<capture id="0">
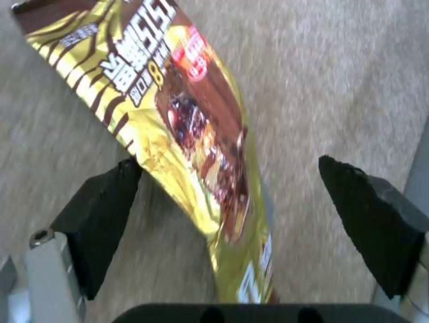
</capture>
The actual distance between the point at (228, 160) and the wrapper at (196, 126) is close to 2.3 cm.
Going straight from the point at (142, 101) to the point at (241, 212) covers 7.2 cm.
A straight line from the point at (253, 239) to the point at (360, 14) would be 26.2 cm long.
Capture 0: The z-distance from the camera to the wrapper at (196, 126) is 12.2 cm.
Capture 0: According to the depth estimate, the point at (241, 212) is 12.9 cm from the camera.
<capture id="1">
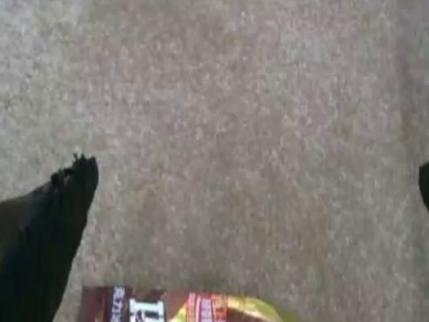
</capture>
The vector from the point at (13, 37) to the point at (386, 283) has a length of 26.2 cm.
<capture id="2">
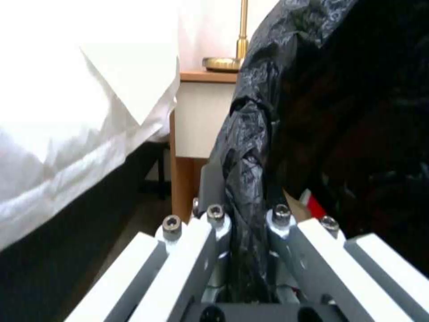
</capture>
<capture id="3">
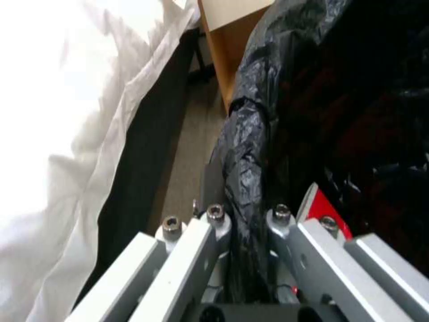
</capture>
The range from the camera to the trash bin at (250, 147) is 10.5 cm.
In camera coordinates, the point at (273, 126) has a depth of 11.5 cm.
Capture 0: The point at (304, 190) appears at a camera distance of 19.5 cm.
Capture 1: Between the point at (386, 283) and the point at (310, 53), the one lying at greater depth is the point at (310, 53).
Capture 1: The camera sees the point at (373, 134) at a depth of 29.5 cm.
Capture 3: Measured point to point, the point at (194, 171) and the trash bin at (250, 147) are 72.8 cm apart.
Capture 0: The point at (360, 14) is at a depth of 26.6 cm.
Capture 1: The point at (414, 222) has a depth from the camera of 27.0 cm.
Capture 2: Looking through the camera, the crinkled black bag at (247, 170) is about 9.7 cm away.
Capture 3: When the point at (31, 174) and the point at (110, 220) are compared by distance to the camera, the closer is the point at (31, 174).
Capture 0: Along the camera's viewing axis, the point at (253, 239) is 14.3 cm out.
